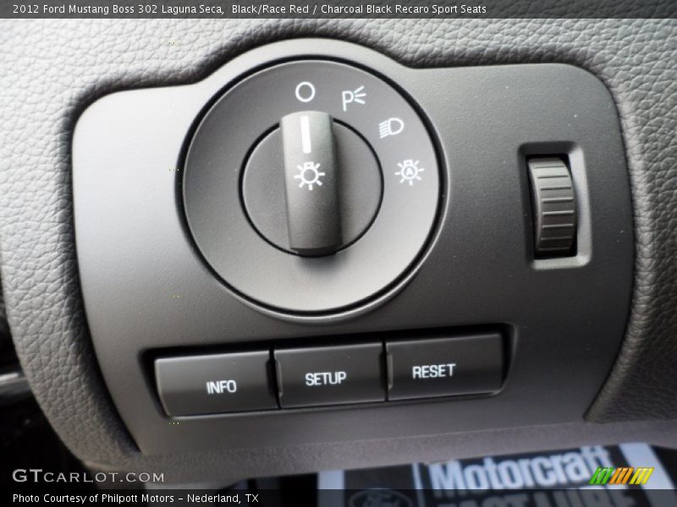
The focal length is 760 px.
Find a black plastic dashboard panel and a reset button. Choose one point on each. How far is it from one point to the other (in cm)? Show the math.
Black plastic dashboard panel: at (441, 290), depth ≈ 19.3 cm
Reset button: at (444, 366), depth ≈ 19.9 cm
Gap across the image ≈ 2.0 cm
Depth gap = 19.9 - 19.3 = 0.6 cm
Straight-line distance = √(gap across the image² + depth gap²) = √(2.0² + 0.6²) = 2.1 cm
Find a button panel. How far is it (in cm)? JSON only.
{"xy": [330, 373], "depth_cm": 19.6}
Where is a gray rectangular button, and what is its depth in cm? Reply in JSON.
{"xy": [215, 384], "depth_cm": 19.7}
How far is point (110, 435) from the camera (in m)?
0.209
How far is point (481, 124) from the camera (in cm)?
19.2
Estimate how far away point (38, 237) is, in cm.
19.2
